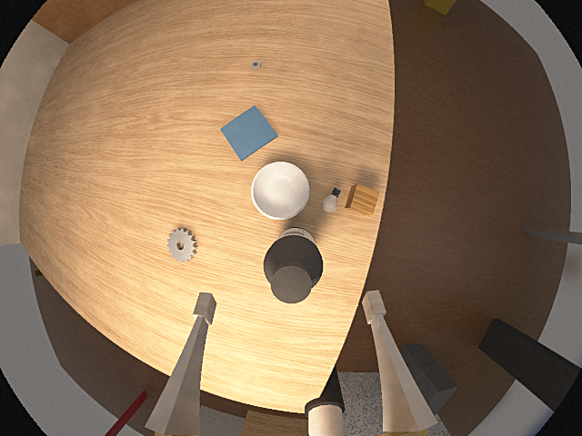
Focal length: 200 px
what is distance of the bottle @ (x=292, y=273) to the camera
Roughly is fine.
6 inches

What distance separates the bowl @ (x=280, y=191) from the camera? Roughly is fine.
12 inches

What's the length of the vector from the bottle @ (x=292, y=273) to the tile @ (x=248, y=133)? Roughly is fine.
9 inches

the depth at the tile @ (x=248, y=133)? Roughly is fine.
12 inches

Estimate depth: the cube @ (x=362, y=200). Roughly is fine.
10 inches

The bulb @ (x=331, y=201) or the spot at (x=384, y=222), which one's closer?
the bulb @ (x=331, y=201)

